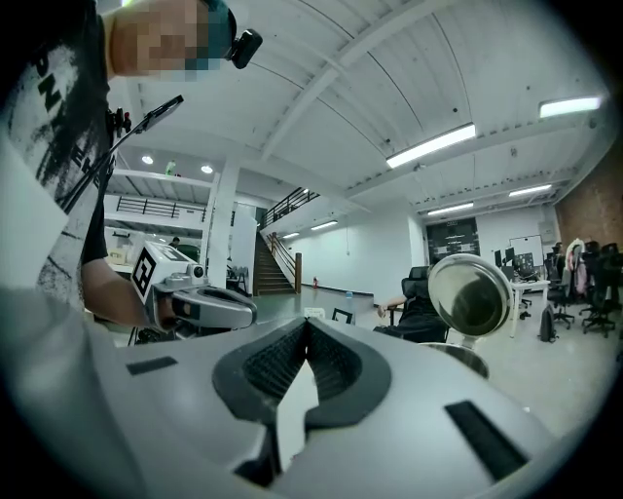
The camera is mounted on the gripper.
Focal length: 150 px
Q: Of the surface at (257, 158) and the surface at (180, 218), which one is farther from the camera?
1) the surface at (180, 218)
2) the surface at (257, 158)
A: 2) the surface at (257, 158)
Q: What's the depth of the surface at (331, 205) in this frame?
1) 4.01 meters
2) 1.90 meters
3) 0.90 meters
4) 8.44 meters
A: 1) 4.01 meters
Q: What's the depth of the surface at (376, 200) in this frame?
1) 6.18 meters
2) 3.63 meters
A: 2) 3.63 meters
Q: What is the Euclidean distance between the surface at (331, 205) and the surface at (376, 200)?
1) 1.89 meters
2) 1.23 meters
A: 2) 1.23 meters
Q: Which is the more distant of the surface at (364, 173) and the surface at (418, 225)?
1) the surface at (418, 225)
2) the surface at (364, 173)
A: 1) the surface at (418, 225)
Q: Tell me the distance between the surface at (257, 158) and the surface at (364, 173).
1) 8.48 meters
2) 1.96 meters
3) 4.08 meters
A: 2) 1.96 meters
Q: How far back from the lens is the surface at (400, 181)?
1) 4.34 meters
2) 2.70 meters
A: 2) 2.70 meters
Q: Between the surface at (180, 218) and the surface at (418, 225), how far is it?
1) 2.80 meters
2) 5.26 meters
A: 2) 5.26 meters
